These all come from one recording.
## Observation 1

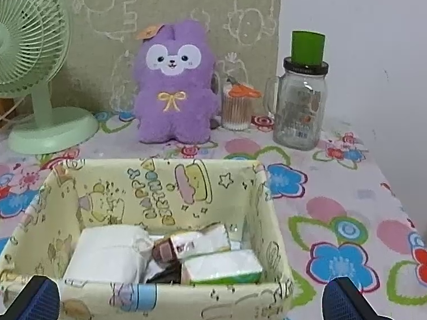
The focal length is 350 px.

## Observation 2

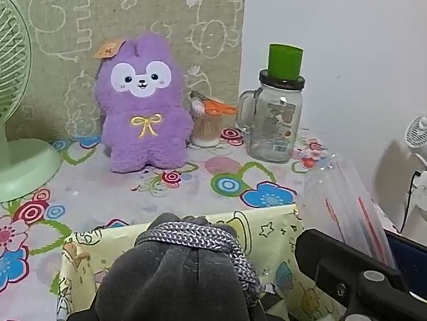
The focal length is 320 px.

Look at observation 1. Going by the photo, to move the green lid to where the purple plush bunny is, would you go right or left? Left
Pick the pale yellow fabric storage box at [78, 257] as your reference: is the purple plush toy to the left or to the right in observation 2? Right
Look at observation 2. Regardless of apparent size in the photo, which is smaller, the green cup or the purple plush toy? The green cup
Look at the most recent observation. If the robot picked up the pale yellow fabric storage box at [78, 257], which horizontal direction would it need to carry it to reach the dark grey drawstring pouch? Right
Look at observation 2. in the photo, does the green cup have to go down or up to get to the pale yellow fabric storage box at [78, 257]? Down
